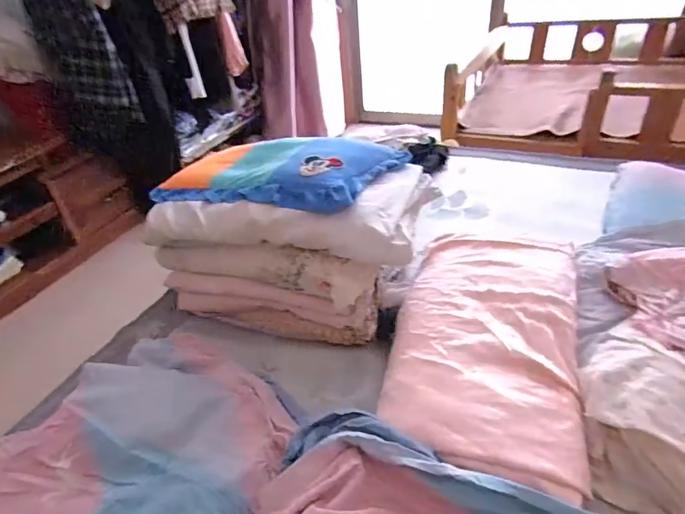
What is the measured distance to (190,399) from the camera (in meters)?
0.75

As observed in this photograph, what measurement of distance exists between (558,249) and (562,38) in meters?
1.87

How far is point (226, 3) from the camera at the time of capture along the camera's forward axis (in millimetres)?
2005

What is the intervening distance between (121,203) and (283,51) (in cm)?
121.0

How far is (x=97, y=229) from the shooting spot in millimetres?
1949

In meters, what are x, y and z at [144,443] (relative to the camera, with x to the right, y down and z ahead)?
(-0.319, 0.299, 0.691)

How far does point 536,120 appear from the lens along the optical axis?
179.4 cm

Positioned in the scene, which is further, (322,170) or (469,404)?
(322,170)

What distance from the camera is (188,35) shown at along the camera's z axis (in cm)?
188.4

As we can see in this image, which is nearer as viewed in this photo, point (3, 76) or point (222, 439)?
point (222, 439)

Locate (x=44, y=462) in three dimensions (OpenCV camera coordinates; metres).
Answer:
(-0.472, 0.326, 0.669)

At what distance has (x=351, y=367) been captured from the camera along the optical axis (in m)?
0.83

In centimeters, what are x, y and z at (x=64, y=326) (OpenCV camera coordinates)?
(-121.4, 30.5, 185.1)

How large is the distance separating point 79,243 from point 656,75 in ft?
8.52

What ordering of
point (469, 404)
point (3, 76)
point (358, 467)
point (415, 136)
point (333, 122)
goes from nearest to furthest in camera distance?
point (358, 467) → point (469, 404) → point (415, 136) → point (3, 76) → point (333, 122)

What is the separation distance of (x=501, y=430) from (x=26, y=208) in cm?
190.1

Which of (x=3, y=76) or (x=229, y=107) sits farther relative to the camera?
(x=229, y=107)

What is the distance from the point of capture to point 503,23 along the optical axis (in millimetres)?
2311

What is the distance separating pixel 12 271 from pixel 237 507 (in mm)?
1642

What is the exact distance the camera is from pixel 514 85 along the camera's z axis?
2.07 m

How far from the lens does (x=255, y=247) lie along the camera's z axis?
854 mm

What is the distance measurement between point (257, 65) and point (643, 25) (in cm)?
186.1

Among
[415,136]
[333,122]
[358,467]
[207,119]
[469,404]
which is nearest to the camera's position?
[358,467]
